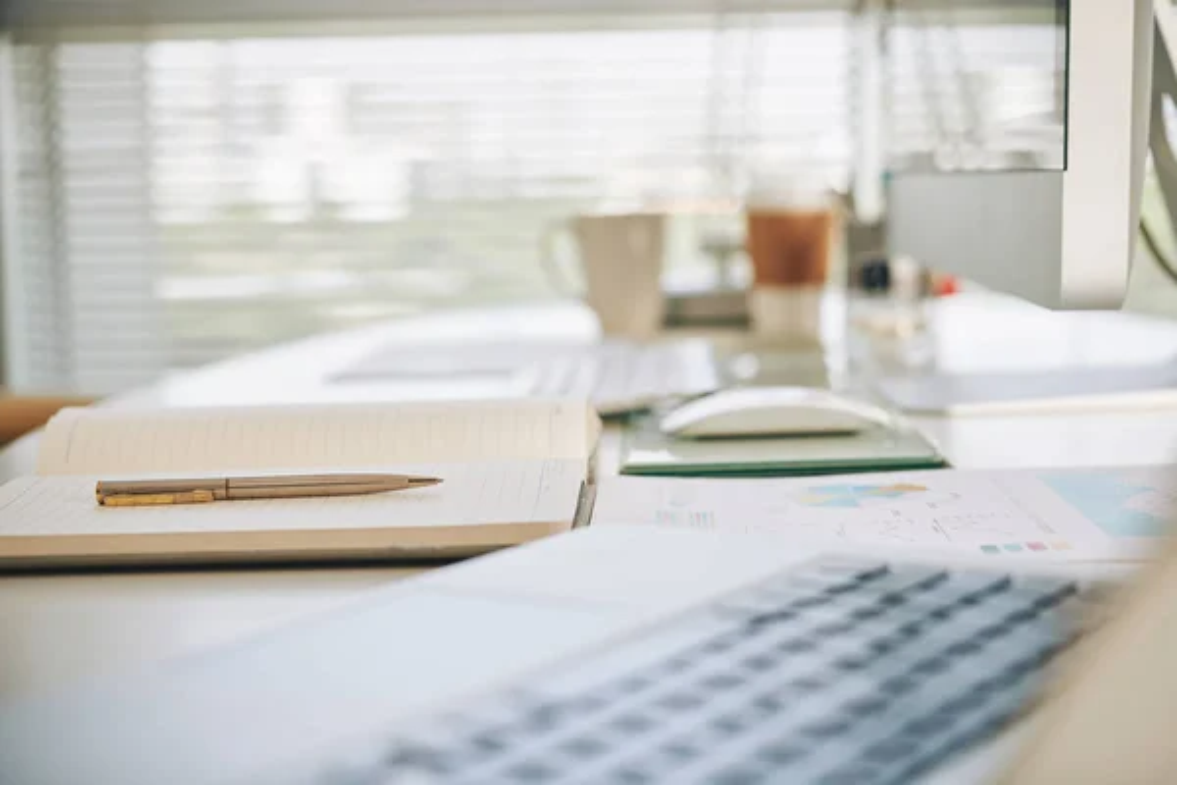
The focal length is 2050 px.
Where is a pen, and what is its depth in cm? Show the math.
Pixel: (248, 489)
Opposite edges: (95, 493), (440, 481)
Apparent size = √((440 − 95)² + (493 − 481)²) = 345 px
Actual size ≈ 14.0 cm
Depth = focal length × actual size / apparent size = 2050 × 14.0 / 345 = 83.2 cm
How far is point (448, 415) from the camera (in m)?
0.908
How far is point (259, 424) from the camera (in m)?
0.910
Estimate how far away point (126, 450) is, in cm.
90.1
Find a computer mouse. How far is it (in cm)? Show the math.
Pixel: (771, 413)
Opposite edges: (660, 420), (887, 413)
Apparent size = √((887 − 660)² + (420 − 413)²) = 227 px
Actual size ≈ 10.6 cm
Depth = focal length × actual size / apparent size = 2050 × 10.6 / 227 = 95.7 cm
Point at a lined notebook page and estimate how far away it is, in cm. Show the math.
Pixel: (312, 436)
Opposite edges: (42, 444), (591, 428)
Apparent size = √((591 − 42)² + (444 − 428)²) = 549 px
Actual size ≈ 24.2 cm
Depth = focal length × actual size / apparent size = 2050 × 24.2 / 549 = 90.4 cm
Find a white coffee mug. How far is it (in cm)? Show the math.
Pixel: (613, 269)
Opposite edges: (575, 216), (658, 330)
Apparent size = √((658 − 575)² + (330 − 216)²) = 141 px
Actual size ≈ 9.7 cm
Depth = focal length × actual size / apparent size = 2050 × 9.7 / 141 = 141.0 cm
